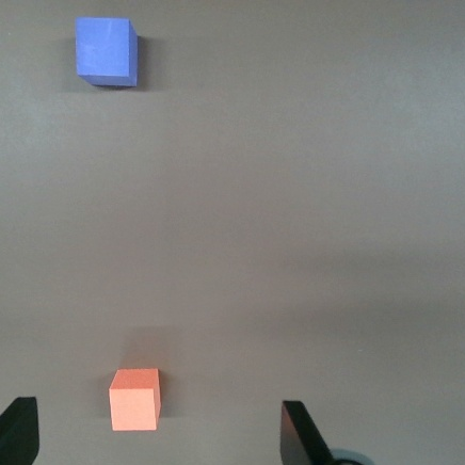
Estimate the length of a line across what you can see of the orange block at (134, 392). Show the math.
True size: about 8.3 cm
Opposite edges: (134, 368), (134, 430)
Size in the image = 430 - 368 = 62 px
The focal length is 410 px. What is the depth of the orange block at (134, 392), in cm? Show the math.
Depth = focal length * true size / size in the image = 410 * 8.3 / 62 = 54.9 cm
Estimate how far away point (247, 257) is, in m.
0.559
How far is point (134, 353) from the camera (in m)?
0.593
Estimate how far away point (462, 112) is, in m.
0.513
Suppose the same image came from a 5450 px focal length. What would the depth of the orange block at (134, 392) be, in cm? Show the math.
Depth = focal length * true size / size in the image = 5450 * 8.3 / 62 = 729.6 cm
